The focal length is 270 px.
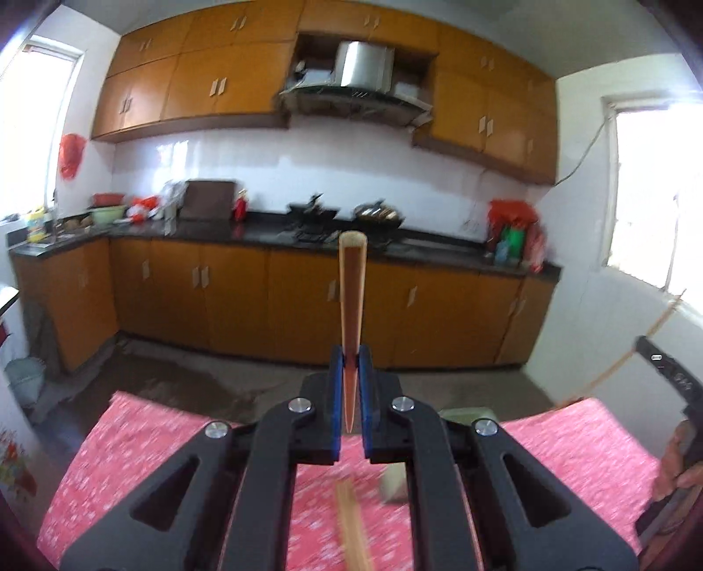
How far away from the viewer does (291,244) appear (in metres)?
1.310

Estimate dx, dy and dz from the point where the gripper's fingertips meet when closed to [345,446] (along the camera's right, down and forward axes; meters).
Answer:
(-0.007, 0.233, 0.265)

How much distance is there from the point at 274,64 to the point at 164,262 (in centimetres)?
132.4

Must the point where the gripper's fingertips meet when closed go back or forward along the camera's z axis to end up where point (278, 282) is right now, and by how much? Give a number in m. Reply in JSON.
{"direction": "forward", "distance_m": 1.232}

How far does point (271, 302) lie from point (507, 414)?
152.7cm

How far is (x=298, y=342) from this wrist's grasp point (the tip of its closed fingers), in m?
1.420

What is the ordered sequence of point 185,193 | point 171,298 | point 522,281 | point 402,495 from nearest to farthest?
1. point 402,495
2. point 171,298
3. point 522,281
4. point 185,193

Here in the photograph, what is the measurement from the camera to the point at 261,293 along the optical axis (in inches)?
54.08

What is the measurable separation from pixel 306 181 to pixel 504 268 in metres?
1.428

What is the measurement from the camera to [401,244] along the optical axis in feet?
5.469

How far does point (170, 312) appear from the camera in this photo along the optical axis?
1363 millimetres

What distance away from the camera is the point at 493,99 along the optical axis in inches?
50.80

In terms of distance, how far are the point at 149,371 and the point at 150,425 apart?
1.252 meters

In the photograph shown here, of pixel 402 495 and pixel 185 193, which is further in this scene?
pixel 185 193

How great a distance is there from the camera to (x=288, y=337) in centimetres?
147.3

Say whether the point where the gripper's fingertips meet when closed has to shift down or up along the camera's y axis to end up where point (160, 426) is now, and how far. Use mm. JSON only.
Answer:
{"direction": "down", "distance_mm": 204}

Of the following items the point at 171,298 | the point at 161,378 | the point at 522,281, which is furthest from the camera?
the point at 522,281

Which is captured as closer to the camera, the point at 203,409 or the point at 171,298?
the point at 203,409

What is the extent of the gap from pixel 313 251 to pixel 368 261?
283mm

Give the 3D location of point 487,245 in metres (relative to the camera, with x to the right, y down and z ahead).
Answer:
(1.060, -0.320, 1.887)

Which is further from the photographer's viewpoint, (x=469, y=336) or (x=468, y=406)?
(x=469, y=336)

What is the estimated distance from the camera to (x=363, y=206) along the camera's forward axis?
5.048 ft

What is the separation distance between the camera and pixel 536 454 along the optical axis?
0.367 metres

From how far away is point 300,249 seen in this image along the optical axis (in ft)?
4.325

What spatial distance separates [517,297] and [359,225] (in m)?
1.130

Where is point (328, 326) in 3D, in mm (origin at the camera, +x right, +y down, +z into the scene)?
(-119, 219, 1469)

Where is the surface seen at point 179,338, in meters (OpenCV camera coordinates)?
(-1.062, 0.323, 1.425)
